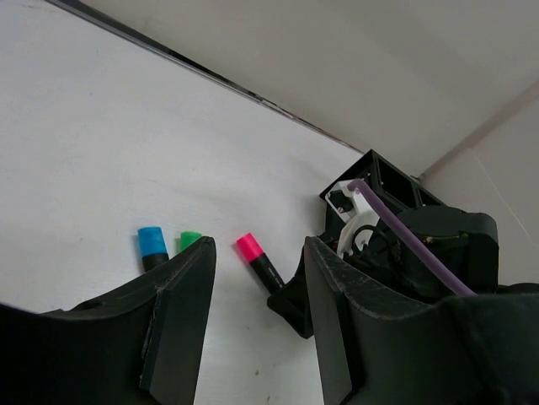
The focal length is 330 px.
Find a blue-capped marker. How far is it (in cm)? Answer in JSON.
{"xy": [154, 253], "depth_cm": 33.7}
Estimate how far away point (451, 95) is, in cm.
76.4
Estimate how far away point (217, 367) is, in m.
0.325
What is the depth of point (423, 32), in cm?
63.3
